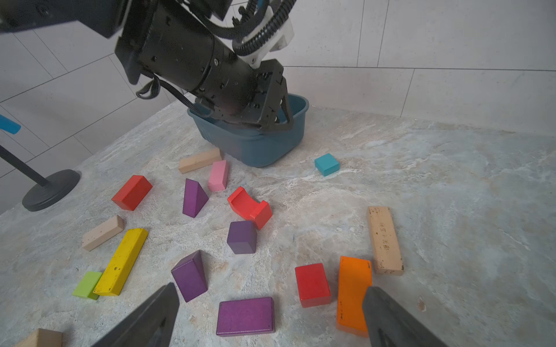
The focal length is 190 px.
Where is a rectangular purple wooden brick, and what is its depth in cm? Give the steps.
Position in the image: (246, 317)
Edges: (217, 318), (273, 314)
Apparent size = √((273 - 217)² + (318 - 314)²) = 56 px
Actual size ≈ 6.0 cm
Distance = focal length × actual size / apparent size = 190 × 6.0 / 56 = 20.4 cm
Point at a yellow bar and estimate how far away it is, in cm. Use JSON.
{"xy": [111, 283], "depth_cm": 25.9}
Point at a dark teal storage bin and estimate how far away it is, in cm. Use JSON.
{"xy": [257, 149], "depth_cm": 30.7}
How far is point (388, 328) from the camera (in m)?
0.077
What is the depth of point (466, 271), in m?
0.197
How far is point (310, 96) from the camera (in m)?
0.483
